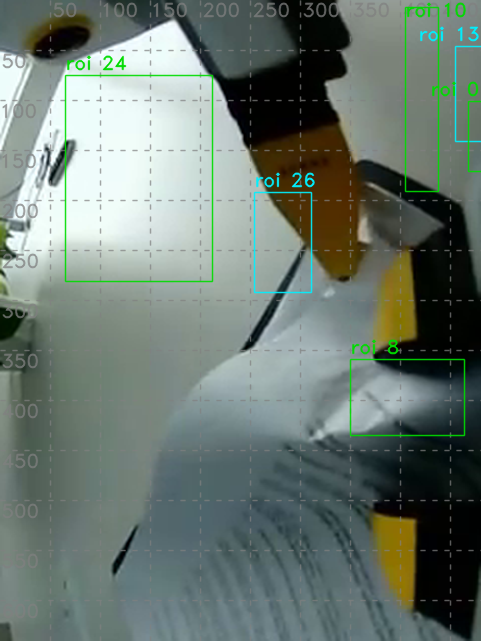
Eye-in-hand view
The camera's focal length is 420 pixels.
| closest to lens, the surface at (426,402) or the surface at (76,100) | surface at (426,402) |
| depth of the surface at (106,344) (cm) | 36 |
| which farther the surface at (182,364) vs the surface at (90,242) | surface at (90,242) |
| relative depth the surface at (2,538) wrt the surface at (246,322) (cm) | 54 |
